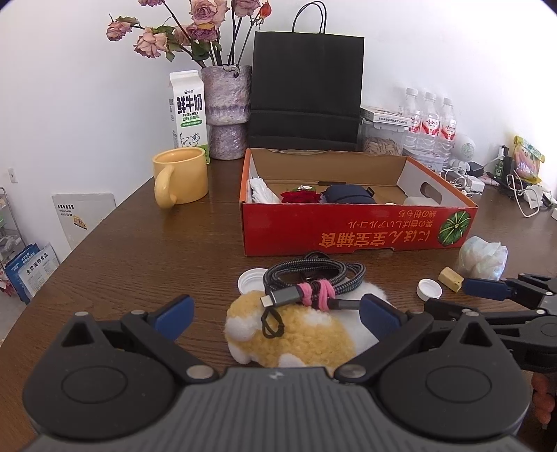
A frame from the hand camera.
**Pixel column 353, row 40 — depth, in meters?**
0.446 m

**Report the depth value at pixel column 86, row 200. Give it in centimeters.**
86.6 cm

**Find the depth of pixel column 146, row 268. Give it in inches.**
11.3 in

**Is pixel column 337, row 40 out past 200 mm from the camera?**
Yes

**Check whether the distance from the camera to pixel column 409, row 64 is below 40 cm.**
No

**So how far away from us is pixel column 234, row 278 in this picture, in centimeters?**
27.8 cm

